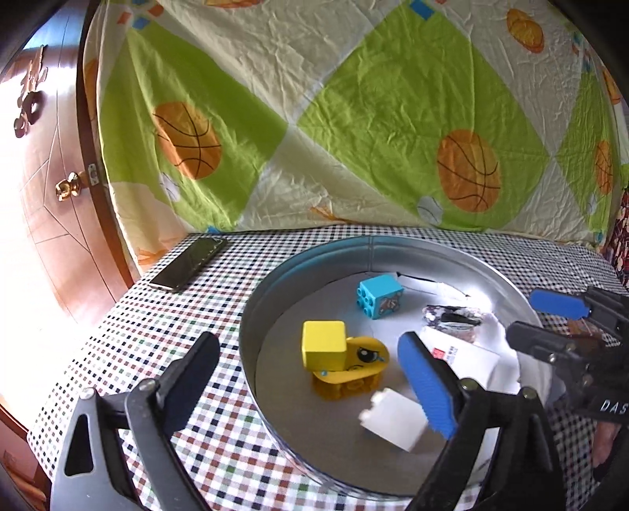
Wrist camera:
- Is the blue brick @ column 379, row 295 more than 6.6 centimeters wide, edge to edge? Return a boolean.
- False
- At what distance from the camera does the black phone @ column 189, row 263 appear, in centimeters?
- 37.2 centimeters.
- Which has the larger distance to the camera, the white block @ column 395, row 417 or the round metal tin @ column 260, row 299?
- I'd go with the round metal tin.
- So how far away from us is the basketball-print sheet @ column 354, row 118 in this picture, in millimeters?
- The camera is 318 millimeters from the basketball-print sheet @ column 354, row 118.
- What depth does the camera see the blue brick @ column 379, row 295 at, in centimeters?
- 23.4 centimeters or so.
